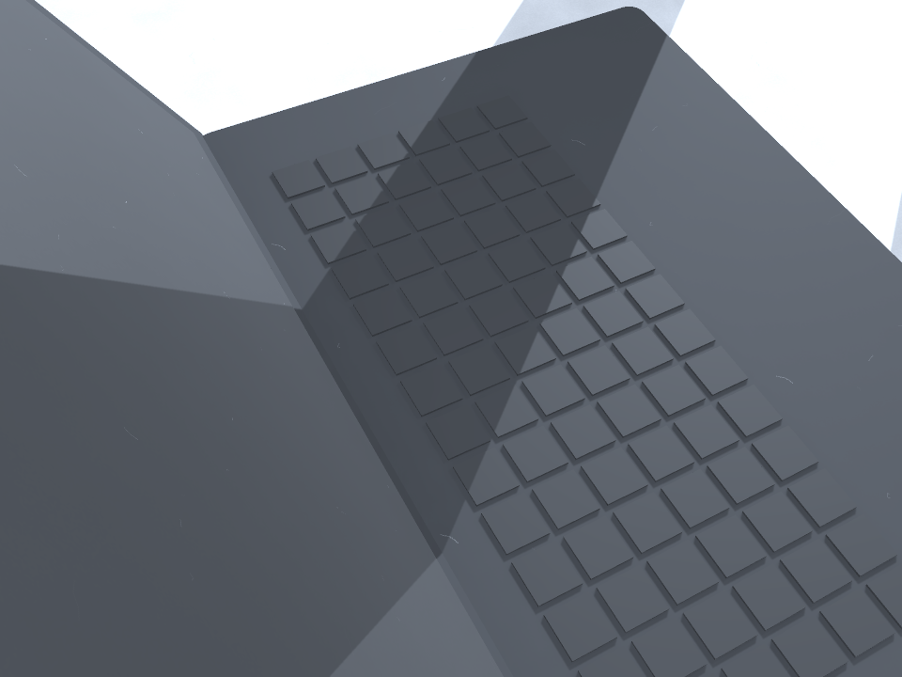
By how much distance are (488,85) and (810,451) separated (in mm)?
213

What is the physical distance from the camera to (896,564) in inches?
12.85

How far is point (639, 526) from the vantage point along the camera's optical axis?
32.9cm

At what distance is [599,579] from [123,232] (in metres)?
0.17

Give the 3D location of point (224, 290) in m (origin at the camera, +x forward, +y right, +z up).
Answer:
(0.311, -0.068, 0.015)

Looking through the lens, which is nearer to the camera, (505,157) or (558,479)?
(558,479)

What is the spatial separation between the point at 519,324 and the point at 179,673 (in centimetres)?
23.1

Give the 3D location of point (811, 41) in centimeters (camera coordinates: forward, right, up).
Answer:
(50.8, 17.7, 14.6)

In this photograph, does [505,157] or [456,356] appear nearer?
[456,356]

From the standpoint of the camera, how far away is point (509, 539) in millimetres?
323

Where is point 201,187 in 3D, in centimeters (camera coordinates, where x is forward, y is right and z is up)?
(36.9, -8.9, 5.4)

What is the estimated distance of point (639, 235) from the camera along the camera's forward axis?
1.333ft

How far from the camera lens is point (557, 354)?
369 mm

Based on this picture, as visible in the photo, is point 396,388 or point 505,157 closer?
point 396,388

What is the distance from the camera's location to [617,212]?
413 millimetres

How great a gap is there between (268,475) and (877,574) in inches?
7.82

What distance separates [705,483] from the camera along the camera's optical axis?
1.113ft

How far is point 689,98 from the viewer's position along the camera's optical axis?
18.04 inches

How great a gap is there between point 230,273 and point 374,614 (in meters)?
0.13

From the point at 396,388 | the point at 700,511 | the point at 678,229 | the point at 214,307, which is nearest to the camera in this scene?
the point at 214,307

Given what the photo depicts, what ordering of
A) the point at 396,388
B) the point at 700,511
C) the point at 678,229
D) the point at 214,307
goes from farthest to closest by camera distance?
the point at 678,229
the point at 396,388
the point at 700,511
the point at 214,307

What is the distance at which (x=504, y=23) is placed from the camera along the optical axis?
0.50 metres

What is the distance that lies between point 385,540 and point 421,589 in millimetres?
16
